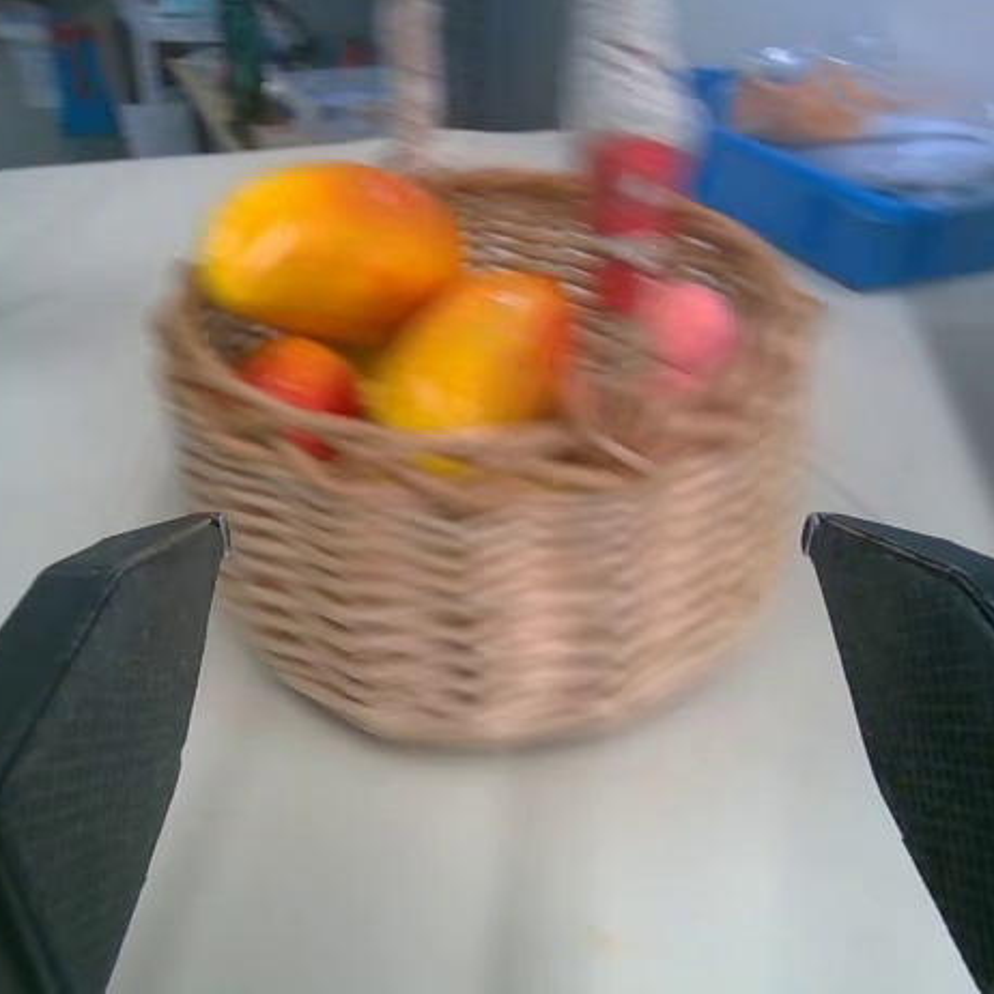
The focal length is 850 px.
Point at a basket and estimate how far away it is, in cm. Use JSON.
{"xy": [523, 594], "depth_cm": 19.1}
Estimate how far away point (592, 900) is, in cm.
20.9
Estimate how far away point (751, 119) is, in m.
0.627
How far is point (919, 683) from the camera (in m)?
0.078
